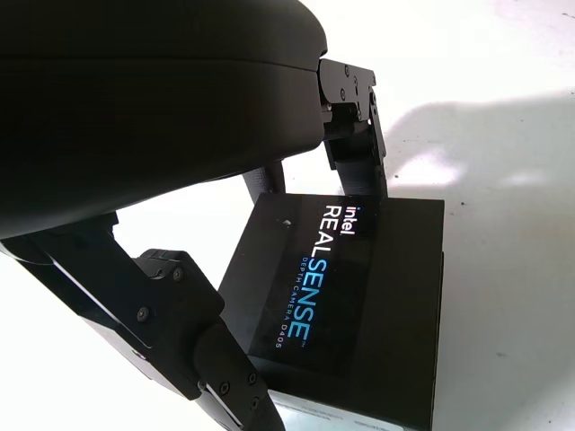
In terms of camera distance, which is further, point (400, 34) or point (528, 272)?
point (400, 34)

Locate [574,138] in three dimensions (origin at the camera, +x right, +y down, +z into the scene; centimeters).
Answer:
(18.3, -4.7, 22.2)

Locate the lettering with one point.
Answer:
(316, 265)

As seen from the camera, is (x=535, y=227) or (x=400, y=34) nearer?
(x=535, y=227)

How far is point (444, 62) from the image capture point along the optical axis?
273 millimetres

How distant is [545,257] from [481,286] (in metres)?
0.04

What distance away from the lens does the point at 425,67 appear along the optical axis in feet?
0.90

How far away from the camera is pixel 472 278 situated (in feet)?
0.66

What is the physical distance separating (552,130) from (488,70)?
0.217 ft

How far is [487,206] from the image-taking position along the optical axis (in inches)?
8.61

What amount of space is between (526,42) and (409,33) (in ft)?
0.29

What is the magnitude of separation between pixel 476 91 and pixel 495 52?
0.04 meters

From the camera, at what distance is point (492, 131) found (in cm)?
23.8

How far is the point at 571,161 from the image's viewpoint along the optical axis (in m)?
0.22

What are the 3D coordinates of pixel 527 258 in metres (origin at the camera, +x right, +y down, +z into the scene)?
(0.136, 0.026, 0.198)

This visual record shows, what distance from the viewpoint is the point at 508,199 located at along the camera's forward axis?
21.7 centimetres

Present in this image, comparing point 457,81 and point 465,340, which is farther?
point 457,81

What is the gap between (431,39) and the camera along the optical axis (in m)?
0.29
